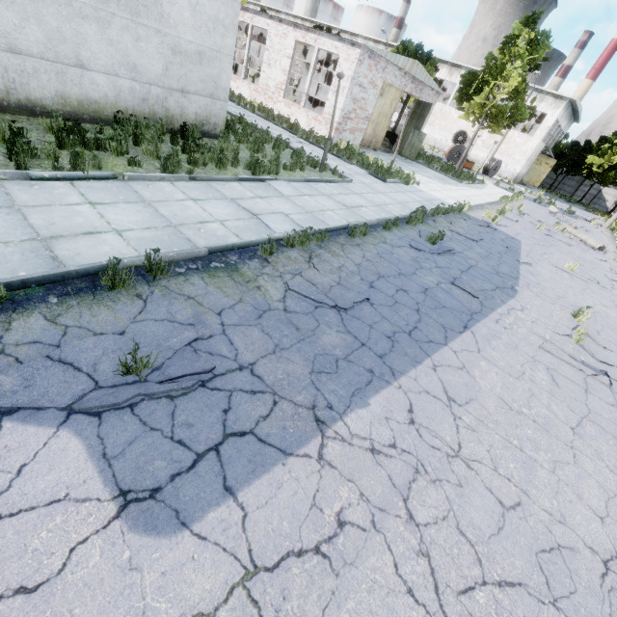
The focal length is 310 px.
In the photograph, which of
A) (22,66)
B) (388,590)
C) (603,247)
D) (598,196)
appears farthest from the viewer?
(598,196)

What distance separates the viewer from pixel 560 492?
3787 millimetres

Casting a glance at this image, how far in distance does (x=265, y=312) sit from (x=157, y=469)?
252 cm

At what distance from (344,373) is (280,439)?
53.9 inches

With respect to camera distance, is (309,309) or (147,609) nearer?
(147,609)

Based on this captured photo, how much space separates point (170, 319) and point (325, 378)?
6.95ft

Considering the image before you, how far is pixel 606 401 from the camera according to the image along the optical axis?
18.9ft

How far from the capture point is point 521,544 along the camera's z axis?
10.2 ft

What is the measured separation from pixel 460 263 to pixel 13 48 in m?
12.3

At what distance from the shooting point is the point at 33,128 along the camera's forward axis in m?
7.25

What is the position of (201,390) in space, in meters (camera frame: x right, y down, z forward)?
(-1.15, 0.89, 3.34)

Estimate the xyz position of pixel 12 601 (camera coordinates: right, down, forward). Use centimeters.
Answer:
(-179, 177, 186)

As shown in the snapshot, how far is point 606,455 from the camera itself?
458cm

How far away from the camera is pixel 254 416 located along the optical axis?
10.8ft

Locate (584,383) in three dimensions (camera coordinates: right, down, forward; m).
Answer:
(5.40, 1.46, 6.04)

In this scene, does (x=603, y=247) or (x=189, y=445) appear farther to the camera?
(x=603, y=247)

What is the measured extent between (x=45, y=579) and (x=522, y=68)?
117 feet

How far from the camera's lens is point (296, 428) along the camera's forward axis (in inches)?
132

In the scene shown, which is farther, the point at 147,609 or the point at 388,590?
the point at 388,590

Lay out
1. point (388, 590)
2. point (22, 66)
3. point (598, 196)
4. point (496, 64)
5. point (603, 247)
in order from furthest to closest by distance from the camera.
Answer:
point (598, 196) > point (496, 64) > point (603, 247) > point (22, 66) > point (388, 590)

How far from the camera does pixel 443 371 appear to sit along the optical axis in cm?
493

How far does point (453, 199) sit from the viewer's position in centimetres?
1770

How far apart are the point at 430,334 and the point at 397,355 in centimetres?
118
